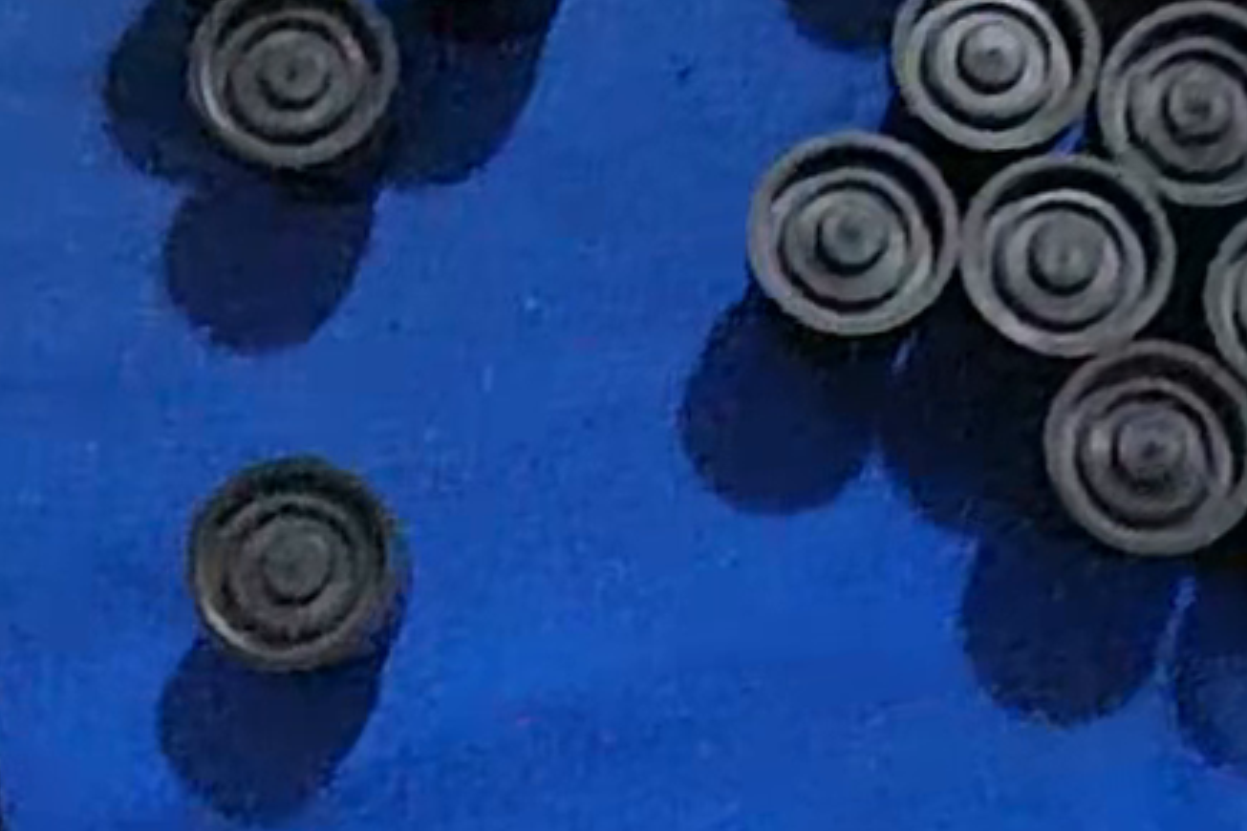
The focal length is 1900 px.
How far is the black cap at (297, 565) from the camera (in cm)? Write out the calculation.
Opposite edges: (186, 565), (408, 565)
True size: about 3.8 cm
Apparent size = 408 - 186 = 222 px
Distance from the camera = focal length * true size / apparent size = 1900 * 3.8 / 222 = 32.5 cm
